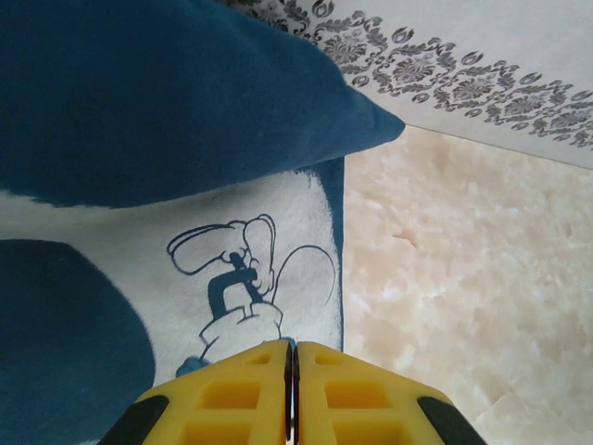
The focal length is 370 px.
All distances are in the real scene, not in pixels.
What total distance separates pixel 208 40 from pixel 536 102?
12.76 inches

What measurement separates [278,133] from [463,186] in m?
0.309

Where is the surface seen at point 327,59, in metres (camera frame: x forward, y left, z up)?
(0.126, -0.013, 0.058)

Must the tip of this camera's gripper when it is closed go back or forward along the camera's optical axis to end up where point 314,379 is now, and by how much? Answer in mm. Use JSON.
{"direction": "back", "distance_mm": 23}

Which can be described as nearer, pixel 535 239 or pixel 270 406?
pixel 270 406

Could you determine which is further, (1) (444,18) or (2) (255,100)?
(1) (444,18)

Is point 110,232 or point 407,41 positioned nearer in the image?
point 110,232

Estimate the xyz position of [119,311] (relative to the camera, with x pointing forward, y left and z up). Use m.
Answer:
(0.125, 0.059, -0.029)

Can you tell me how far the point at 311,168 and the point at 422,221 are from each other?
192mm

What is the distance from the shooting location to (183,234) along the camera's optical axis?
141 mm

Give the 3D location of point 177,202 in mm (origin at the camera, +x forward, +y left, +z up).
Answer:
(140, 43, 9)

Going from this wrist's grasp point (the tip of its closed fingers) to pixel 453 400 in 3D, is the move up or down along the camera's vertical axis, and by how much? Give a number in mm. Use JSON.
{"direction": "down", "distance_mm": 122}

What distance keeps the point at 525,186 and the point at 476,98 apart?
0.150 meters

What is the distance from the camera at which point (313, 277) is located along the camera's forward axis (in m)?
0.189

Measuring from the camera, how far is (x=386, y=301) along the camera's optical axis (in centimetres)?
31.6

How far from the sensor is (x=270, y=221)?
171mm

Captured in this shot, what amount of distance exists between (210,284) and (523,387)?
356 millimetres

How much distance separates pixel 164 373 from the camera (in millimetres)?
132

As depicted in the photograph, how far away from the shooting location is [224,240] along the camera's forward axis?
0.153 metres

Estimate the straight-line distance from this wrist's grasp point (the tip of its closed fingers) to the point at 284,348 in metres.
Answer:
0.011

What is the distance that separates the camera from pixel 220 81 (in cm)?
10.4

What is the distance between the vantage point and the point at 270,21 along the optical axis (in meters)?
0.237

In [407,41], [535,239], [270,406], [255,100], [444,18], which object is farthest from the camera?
[535,239]

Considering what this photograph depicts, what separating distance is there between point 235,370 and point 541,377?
0.408m

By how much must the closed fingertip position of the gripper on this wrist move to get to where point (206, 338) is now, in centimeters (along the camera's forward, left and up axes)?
(5.0, 3.4, -1.1)

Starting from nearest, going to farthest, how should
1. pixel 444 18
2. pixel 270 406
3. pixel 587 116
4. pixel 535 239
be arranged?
1. pixel 270 406
2. pixel 444 18
3. pixel 587 116
4. pixel 535 239

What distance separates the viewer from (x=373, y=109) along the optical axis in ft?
0.517
